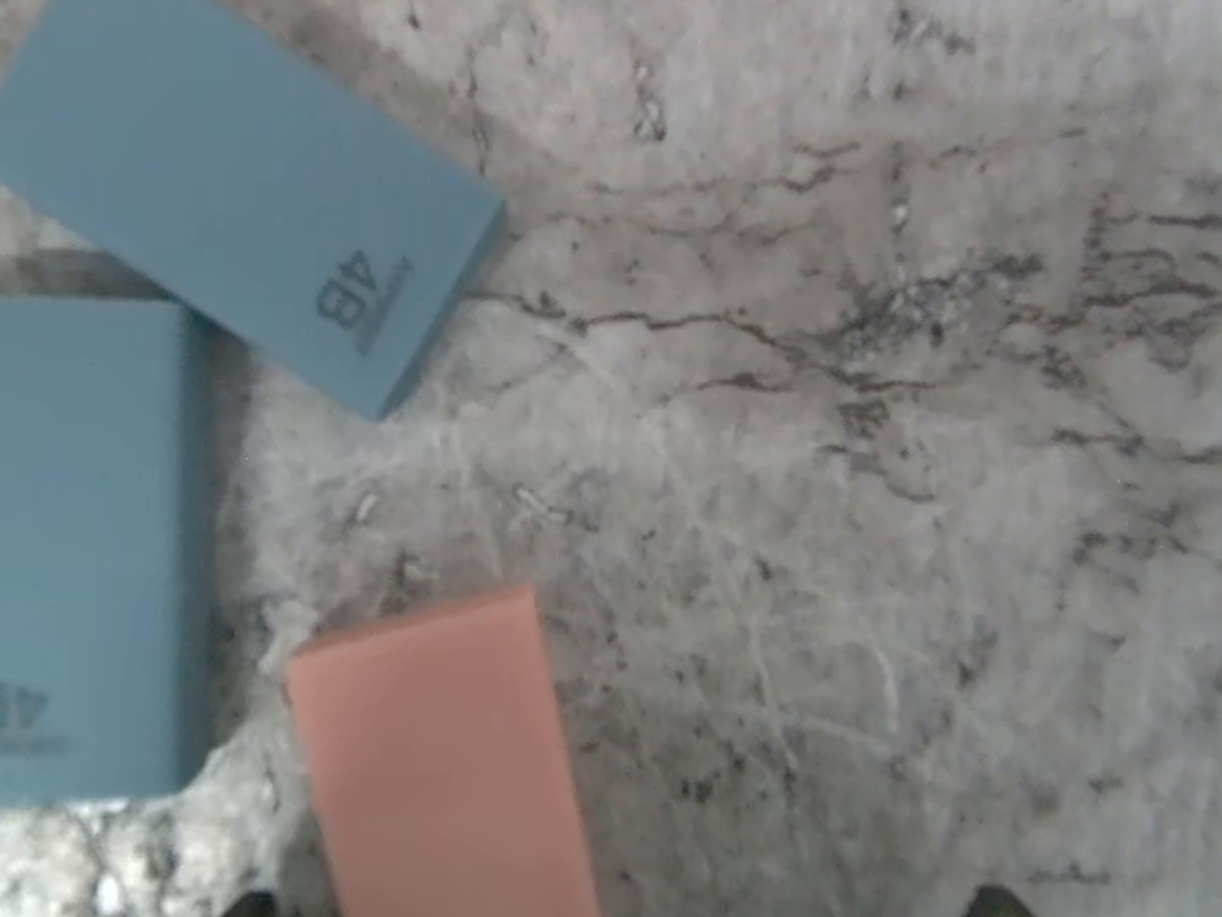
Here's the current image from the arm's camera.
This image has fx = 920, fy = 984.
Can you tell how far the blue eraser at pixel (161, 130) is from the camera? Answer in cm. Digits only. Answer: 8.7
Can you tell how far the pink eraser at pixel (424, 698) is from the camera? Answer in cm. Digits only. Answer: 8.8
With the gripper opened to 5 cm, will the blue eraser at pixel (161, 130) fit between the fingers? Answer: Yes.
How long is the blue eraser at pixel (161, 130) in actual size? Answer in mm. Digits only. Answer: 45
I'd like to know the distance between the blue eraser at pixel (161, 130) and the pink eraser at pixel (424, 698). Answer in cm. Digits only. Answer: 5.6
